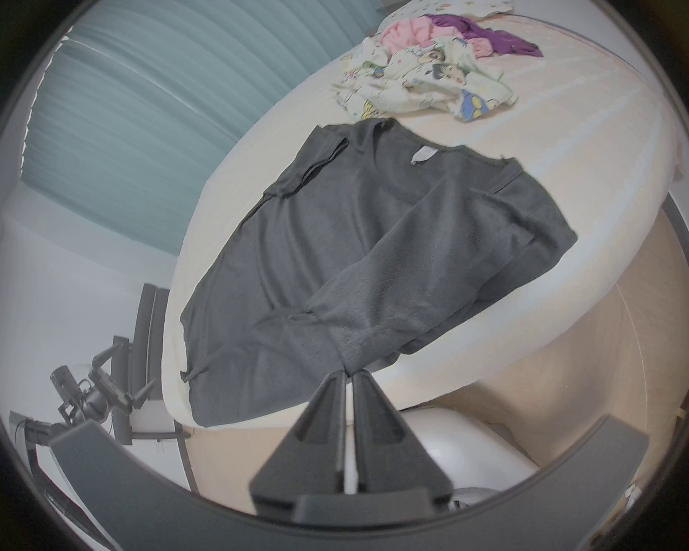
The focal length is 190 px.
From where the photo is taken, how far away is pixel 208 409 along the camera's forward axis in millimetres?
229

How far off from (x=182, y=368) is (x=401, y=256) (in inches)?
22.50

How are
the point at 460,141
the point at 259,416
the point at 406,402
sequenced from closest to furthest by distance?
the point at 406,402 → the point at 460,141 → the point at 259,416

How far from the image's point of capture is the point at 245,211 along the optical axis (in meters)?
0.365

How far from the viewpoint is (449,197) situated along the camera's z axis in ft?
0.376

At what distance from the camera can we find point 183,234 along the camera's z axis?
1.759 meters

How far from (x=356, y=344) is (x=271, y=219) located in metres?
0.242

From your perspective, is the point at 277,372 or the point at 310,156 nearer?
the point at 277,372

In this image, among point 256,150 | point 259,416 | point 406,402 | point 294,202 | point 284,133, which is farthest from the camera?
point 256,150

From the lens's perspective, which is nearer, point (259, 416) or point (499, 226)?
point (499, 226)

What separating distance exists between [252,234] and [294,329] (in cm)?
20.6

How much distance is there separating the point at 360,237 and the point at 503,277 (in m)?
0.119

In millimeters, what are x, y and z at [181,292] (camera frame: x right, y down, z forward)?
(-565, 59, 517)

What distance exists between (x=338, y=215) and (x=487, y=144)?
0.177 metres

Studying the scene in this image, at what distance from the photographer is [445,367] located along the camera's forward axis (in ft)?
0.374

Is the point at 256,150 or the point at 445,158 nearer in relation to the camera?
the point at 445,158

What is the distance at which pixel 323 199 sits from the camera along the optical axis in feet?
0.727

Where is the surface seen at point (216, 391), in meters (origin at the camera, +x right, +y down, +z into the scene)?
(-0.196, 0.179, 0.223)

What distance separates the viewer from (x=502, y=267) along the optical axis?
0.095 metres

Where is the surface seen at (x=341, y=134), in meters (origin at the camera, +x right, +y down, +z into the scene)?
(-0.004, -0.215, 0.241)

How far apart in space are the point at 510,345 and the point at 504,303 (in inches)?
1.24

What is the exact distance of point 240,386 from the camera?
19.4 cm

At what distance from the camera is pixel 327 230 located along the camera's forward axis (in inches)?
7.86
